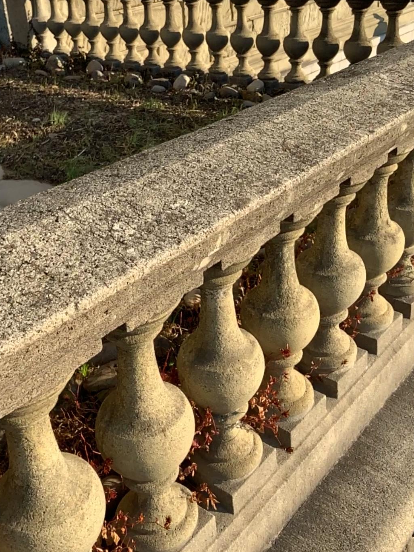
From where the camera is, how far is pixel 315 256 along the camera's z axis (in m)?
1.84

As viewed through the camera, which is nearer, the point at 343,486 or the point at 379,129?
the point at 379,129

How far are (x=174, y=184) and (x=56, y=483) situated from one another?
1.80 ft

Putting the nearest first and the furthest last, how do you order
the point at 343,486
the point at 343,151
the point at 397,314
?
the point at 343,151, the point at 343,486, the point at 397,314

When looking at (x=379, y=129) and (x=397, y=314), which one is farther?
(x=397, y=314)

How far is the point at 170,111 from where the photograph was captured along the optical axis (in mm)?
4129

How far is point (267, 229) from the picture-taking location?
1.27m

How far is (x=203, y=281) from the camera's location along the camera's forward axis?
1349 mm

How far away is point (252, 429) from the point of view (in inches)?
67.4

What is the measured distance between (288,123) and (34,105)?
11.7 ft

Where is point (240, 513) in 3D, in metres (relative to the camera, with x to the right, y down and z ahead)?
(0.08, 0.58, 1.60)

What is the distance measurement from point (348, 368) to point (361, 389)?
11cm

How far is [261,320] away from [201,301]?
0.84 feet

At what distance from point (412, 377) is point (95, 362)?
1269mm

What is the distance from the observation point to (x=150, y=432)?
1.26 metres

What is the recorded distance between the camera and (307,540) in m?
1.72

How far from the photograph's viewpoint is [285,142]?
1257 millimetres

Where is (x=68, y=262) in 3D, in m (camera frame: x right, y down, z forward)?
(-0.19, -0.02, 0.89)

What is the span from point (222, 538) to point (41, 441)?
2.15 feet

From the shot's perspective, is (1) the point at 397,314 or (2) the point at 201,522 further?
(1) the point at 397,314

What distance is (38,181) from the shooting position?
3288 millimetres

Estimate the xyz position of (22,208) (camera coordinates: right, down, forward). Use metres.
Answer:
(-0.29, -0.11, 1.00)

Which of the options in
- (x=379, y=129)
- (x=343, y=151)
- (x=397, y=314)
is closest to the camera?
(x=343, y=151)
